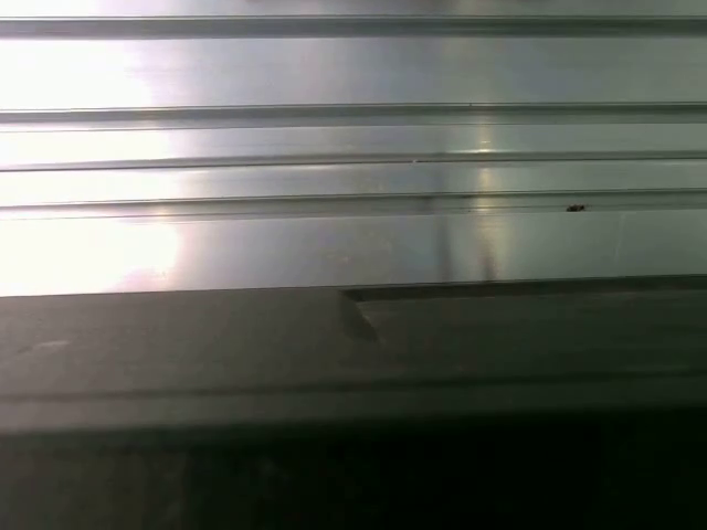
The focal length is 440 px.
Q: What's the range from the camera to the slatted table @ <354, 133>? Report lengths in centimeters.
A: ~19.7 cm.
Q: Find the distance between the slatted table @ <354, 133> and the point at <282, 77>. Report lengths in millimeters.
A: ~39 mm.
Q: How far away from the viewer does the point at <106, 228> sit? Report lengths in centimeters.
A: ~20.7 cm.
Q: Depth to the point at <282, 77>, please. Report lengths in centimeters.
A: ~19.2 cm.
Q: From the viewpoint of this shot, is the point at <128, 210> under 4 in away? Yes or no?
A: No.
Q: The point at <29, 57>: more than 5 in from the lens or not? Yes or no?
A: Yes.
